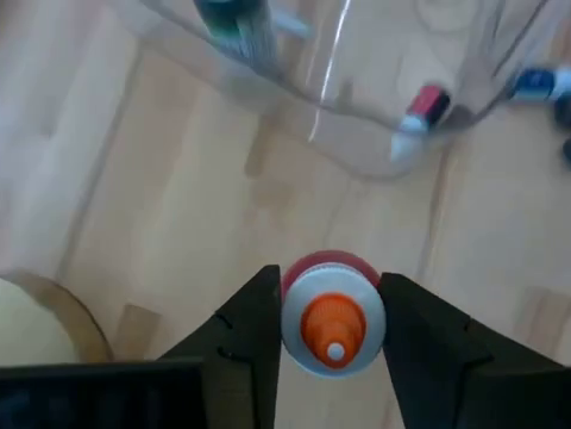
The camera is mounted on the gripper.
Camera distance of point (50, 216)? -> Close to 0.249 m.
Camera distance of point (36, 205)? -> Close to 0.252 m.
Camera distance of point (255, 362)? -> Close to 0.063 m.
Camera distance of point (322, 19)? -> Close to 0.254 m.
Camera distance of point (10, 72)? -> Close to 0.269 m.
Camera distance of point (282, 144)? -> Close to 0.242 m.
